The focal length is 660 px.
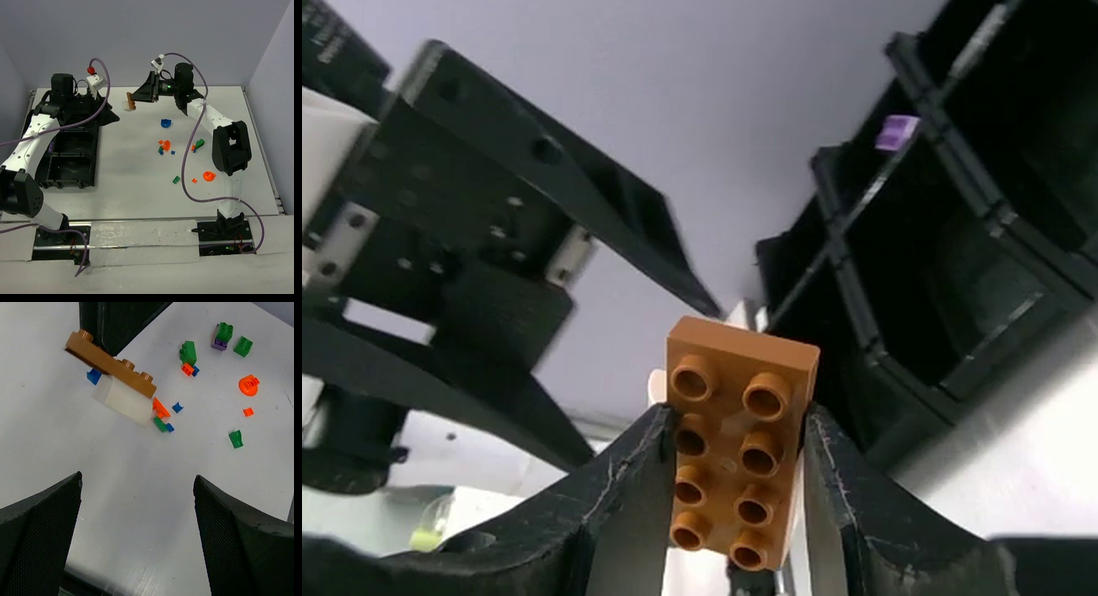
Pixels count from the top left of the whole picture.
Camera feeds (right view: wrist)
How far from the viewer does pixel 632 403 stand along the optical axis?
1.011m

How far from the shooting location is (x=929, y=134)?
44.7 centimetres

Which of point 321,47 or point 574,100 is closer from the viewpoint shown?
point 321,47

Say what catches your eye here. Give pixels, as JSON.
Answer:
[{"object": "brown brick", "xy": [737, 463]}]

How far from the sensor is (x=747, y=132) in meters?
0.721

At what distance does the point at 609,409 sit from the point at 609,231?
2.678 feet

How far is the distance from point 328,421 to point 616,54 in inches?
16.28

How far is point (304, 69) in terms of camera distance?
0.889 ft

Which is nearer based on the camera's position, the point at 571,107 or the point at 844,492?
the point at 844,492

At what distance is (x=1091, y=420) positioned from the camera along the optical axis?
1.148ft

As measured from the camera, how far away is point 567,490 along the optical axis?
0.319 ft

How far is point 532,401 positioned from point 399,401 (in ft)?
0.153

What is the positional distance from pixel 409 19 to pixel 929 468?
599mm

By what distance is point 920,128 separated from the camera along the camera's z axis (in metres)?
0.461

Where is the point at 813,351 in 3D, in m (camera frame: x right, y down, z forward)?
(0.025, 0.012, 0.140)

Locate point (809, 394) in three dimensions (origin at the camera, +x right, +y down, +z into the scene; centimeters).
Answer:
(2.4, 2.1, 14.0)

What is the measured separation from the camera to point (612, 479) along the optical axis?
99 millimetres

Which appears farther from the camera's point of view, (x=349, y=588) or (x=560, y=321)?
(x=560, y=321)
